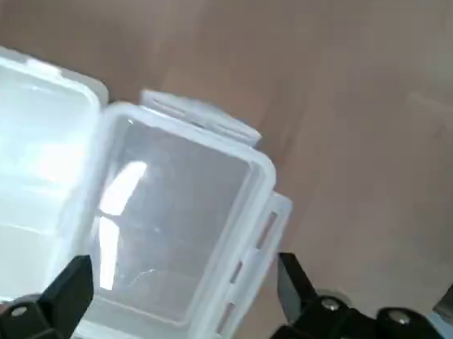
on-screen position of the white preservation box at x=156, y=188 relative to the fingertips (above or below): Above.
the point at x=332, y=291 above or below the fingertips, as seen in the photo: Below.
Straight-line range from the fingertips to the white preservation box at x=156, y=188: 24.1 centimeters.
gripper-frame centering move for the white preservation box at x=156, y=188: 5.3 centimeters to the left, 2.6 centimeters down.
